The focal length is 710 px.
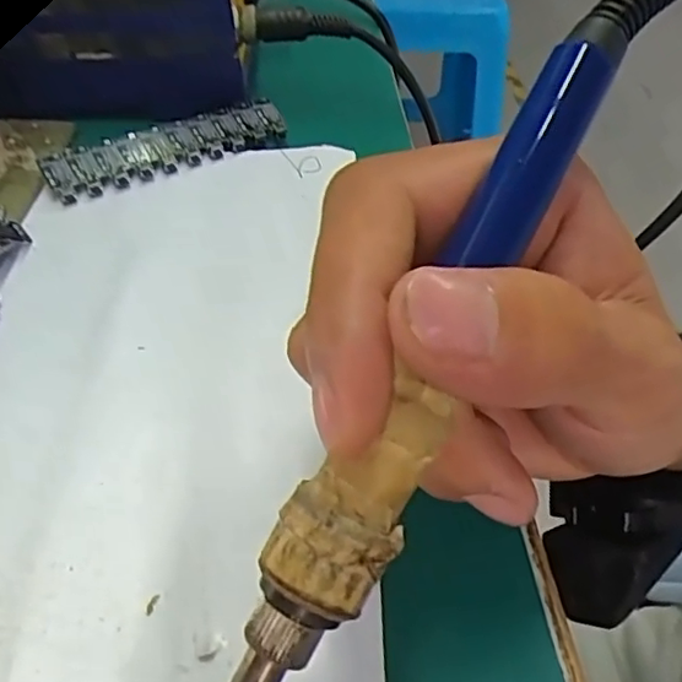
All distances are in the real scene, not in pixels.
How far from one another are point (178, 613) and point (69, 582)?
0.029m

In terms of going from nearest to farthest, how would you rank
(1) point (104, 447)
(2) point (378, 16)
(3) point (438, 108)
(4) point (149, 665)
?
(4) point (149, 665), (1) point (104, 447), (2) point (378, 16), (3) point (438, 108)

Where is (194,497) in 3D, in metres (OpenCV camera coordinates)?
(-0.040, 0.042, 0.193)

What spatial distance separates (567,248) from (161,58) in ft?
0.804

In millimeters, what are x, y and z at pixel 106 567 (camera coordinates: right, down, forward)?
(-59, 57, 179)

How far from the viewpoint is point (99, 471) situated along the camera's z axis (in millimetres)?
200

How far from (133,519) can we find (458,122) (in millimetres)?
1423

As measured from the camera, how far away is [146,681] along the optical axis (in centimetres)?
16.0

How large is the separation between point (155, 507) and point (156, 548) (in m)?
0.013

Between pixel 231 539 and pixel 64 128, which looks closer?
pixel 231 539

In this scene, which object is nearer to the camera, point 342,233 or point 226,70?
point 342,233

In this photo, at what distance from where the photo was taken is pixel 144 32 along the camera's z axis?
1.036 feet

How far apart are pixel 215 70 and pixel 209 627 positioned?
0.252 meters

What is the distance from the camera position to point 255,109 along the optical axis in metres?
0.331

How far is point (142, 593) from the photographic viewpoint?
17.5 cm

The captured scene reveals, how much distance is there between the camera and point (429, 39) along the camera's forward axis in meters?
1.200

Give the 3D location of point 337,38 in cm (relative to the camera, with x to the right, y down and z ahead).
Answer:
(-0.1, -14.6, 34.4)

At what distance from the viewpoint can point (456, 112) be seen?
1465 millimetres

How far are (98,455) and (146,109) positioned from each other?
20.4 cm

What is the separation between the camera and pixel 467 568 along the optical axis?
0.562 feet

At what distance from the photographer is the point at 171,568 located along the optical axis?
0.179m

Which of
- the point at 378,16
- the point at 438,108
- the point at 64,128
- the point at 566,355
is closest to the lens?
the point at 566,355

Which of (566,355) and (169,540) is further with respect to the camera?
(169,540)
